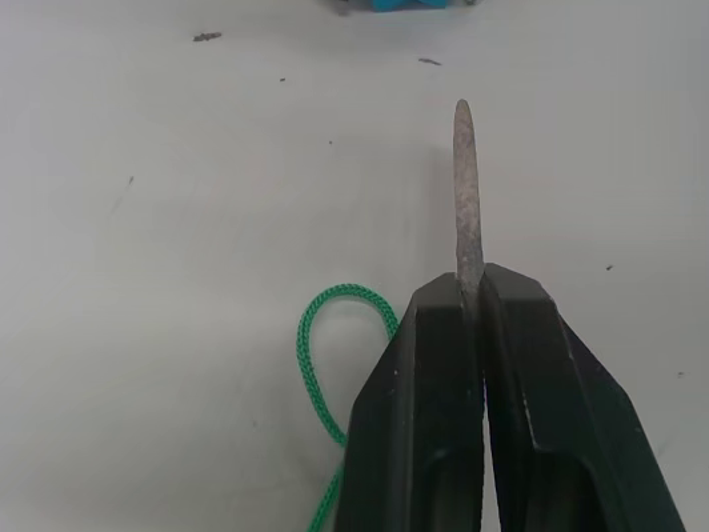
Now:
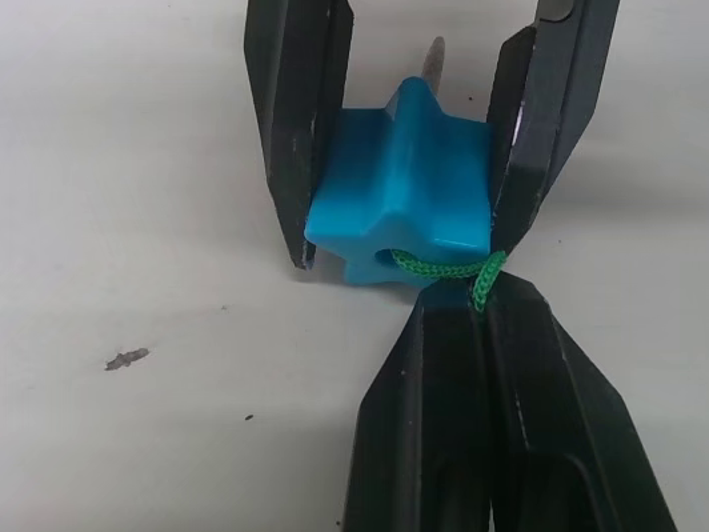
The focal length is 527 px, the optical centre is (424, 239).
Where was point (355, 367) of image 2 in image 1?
[363, 60]
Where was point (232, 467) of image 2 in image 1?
[277, 101]
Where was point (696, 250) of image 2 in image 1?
[628, 26]
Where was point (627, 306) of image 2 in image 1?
[562, 52]
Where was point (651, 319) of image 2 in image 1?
[577, 63]
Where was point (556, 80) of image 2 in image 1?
out of view
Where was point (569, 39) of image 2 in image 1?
out of view
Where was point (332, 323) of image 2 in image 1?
[352, 33]
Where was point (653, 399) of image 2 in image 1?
[564, 108]
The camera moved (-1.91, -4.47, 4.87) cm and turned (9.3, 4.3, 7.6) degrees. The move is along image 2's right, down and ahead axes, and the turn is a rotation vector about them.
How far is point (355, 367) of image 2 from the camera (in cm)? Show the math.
Match in image 1: (363, 60)
Lens distortion: small
Without the rotation = (363, 60) rotated by (-9.3, -4.3, -7.6) degrees = (309, 161)
Parallax in y = 161 − 367 = -206 px
Pixels from centre = 161 − 239 = -78 px
Depth = (focal length × move down − pixels from centre × move ahead) ÷ parallax = (527 × (-4.47) − (-78) × 4.87) ÷ (-206) = (-2355.69 − (-379.86)) ÷ (-206) = -1975.83 ÷ (-206) = 9.6 cm
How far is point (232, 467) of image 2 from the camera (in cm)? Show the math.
Match in image 1: (277, 101)
Lens distortion: small
Without the rotation = (277, 101) rotated by (-9.3, -4.3, -7.6) degrees = (226, 210)
Parallax in y = 210 − 467 = -257 px
Pixels from centre = 210 − 239 = -29 px
Depth = (focal length × move down − pixels from centre × move ahead) ÷ parallax = (527 × (-4.47) − (-29) × 4.87) ÷ (-257) = (-2355.69 − (-141.23)) ÷ (-257) = -2214.46 ÷ (-257) = 8.6 cm
